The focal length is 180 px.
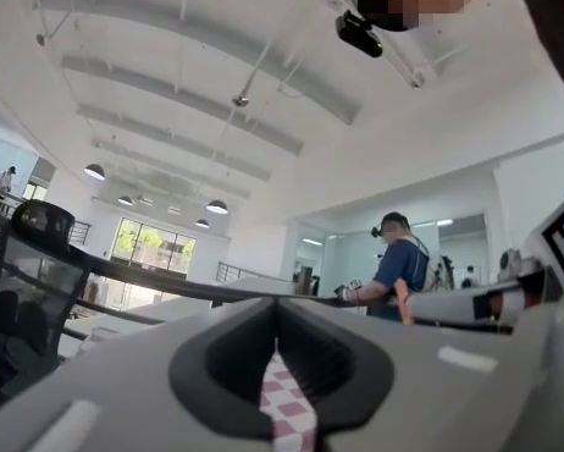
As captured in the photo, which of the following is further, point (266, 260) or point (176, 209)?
point (176, 209)

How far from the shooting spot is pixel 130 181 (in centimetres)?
472.1

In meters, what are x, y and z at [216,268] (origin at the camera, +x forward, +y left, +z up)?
(5.760, 2.105, -1.398)

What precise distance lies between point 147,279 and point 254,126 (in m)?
3.155

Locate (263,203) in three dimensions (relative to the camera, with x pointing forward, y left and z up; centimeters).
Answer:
(482.3, 49.8, 59.5)

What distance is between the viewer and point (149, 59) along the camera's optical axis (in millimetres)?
1739

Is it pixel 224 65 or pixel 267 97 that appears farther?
pixel 267 97

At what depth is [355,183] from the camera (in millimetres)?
2467

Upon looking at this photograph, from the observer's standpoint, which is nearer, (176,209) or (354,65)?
(354,65)

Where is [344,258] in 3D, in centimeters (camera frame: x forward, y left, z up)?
(445.8, -154.7, -80.9)

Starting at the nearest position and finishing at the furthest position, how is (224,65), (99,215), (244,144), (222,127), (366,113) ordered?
(224,65)
(366,113)
(222,127)
(244,144)
(99,215)

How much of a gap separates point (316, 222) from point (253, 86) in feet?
9.783

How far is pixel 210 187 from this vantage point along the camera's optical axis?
5373 millimetres

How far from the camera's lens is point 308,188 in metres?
3.365

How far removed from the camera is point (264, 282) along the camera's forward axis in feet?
8.411

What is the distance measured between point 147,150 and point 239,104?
12.835 feet

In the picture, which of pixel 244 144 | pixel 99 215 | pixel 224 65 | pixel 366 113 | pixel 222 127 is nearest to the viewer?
pixel 224 65

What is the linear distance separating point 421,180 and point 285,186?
280.6 centimetres

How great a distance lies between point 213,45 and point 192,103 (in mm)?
1326

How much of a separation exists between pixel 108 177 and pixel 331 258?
7.322 meters

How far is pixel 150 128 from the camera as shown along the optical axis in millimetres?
3315

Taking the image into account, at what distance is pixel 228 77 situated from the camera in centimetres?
216.3

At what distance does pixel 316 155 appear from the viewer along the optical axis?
330.2 centimetres
